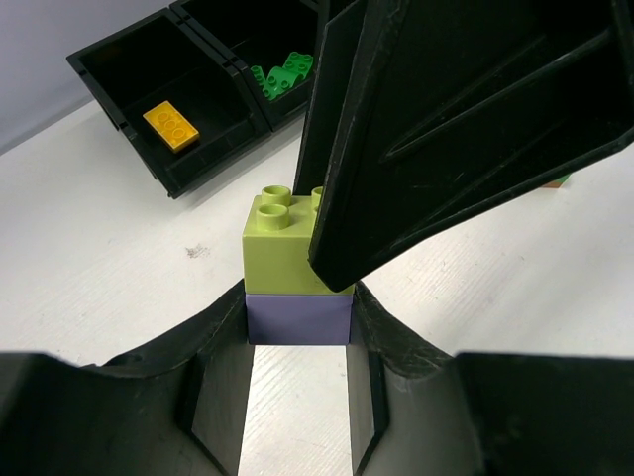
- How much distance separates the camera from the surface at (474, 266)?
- About 34.8 cm
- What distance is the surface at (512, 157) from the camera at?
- About 9.2 cm
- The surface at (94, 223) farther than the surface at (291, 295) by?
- About 27.1 cm
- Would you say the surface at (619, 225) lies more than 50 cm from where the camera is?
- Nope
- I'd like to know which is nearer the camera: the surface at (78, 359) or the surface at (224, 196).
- The surface at (78, 359)
